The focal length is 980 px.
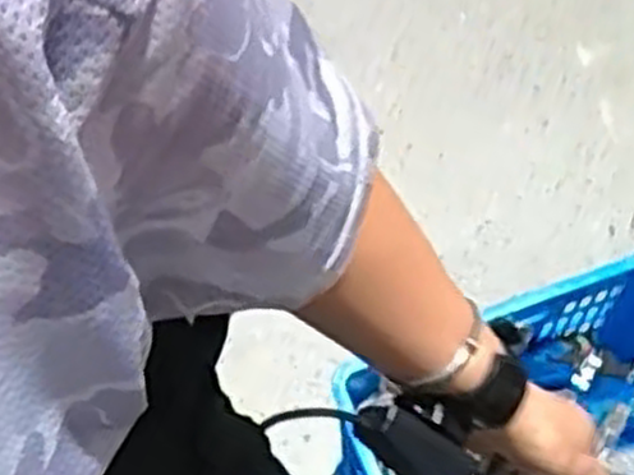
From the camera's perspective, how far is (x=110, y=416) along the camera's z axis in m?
0.297

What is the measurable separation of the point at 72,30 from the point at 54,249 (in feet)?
0.170

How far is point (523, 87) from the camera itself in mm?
1381

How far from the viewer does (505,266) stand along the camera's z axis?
3.972 ft

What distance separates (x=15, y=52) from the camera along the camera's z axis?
196mm

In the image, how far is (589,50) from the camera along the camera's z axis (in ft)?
4.700

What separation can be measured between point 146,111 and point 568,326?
2.524 feet

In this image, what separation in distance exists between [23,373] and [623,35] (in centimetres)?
132.6

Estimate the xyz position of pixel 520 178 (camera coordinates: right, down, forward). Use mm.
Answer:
(264, -77, 1269)

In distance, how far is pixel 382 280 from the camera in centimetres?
47.4

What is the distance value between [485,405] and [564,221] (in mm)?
737

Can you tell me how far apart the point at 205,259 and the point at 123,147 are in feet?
0.338

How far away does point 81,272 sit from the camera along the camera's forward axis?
24.1cm

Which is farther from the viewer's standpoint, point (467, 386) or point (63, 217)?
point (467, 386)

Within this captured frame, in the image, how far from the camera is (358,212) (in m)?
0.396

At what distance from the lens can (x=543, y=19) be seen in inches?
58.96

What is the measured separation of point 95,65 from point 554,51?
1.270 meters

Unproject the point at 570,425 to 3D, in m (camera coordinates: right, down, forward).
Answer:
(0.149, 0.110, 0.579)

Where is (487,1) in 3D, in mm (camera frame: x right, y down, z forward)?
(248, -342, 1413)
